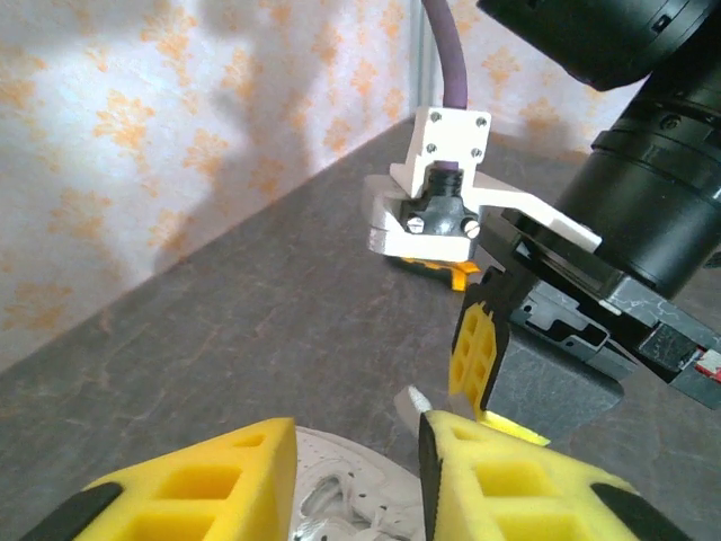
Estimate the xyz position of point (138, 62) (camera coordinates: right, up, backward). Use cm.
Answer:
(-19.7, 19.0, -39.9)

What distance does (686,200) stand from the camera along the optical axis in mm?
150

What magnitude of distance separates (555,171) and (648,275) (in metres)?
0.500

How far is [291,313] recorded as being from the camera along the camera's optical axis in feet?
1.407

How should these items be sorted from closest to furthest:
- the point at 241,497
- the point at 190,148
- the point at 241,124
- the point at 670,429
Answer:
the point at 241,497 → the point at 670,429 → the point at 190,148 → the point at 241,124

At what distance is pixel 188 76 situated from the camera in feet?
1.445

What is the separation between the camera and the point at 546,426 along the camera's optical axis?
0.178 m

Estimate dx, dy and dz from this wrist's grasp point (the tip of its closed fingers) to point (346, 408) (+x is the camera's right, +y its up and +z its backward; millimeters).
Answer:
(-8, -73, -254)

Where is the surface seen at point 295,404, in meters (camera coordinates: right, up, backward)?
(-0.047, -0.106, -0.353)

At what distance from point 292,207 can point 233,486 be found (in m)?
0.523

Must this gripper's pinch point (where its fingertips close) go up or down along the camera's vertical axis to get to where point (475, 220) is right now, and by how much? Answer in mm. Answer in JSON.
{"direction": "up", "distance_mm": 52}

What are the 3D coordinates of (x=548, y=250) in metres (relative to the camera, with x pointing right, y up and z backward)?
(0.074, 0.008, -0.168)

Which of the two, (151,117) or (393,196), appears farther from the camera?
(151,117)

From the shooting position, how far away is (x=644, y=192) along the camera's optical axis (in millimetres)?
154

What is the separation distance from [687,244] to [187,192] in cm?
45.6

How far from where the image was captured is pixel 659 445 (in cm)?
31.0

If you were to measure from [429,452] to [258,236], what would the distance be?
477 millimetres

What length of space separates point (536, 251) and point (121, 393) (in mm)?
349

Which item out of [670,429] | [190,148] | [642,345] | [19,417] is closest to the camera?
[642,345]

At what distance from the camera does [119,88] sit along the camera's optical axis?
1.295 feet

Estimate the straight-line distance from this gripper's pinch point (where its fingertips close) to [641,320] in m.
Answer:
0.097

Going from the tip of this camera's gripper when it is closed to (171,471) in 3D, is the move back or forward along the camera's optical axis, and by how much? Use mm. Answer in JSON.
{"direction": "back", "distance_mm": 25}

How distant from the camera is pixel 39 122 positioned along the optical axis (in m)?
0.356

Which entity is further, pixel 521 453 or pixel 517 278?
pixel 517 278

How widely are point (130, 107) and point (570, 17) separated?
0.390m

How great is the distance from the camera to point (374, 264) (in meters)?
0.478

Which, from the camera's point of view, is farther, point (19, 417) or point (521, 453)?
point (19, 417)
